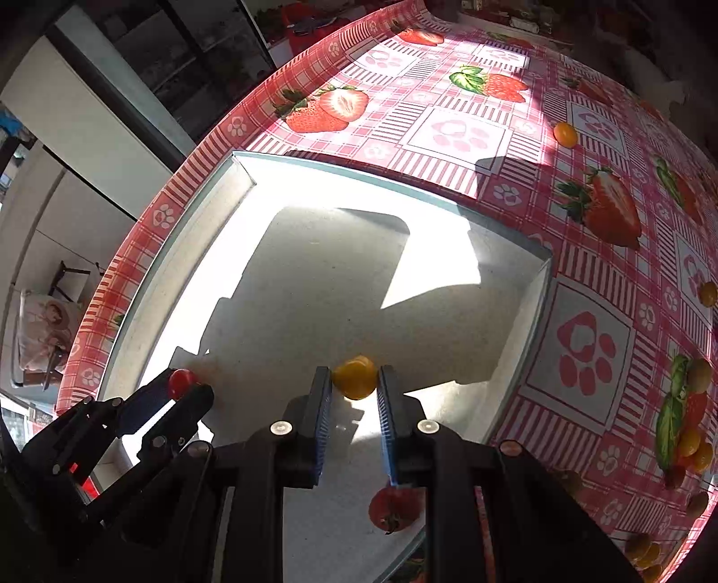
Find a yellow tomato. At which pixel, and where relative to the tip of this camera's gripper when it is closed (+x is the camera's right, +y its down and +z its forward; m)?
(355,378), offset (0.000, -0.005, -0.012)

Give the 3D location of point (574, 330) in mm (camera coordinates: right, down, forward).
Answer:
(121, 13, 113)

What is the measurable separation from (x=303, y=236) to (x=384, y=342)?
82 millimetres

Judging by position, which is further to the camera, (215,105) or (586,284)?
(215,105)

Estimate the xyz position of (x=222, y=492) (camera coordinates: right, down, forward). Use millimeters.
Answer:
(-39, 56, 62)

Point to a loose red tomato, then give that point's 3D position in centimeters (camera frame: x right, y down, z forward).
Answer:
(395, 509), at (1.8, 8.5, 9.1)

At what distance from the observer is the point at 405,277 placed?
14.1 cm

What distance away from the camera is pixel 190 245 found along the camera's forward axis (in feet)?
0.55

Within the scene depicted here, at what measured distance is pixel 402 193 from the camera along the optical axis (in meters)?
0.12

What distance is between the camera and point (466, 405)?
11.5 cm

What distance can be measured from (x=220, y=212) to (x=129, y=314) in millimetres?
99

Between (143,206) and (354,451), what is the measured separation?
4.551ft

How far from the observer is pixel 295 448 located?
72mm

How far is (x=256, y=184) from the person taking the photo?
191 millimetres

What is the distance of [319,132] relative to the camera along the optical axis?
7.99 inches

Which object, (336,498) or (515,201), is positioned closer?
(336,498)

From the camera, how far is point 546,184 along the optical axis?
0.468ft

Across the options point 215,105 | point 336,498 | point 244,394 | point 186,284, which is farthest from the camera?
point 215,105

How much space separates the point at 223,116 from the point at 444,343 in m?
1.89
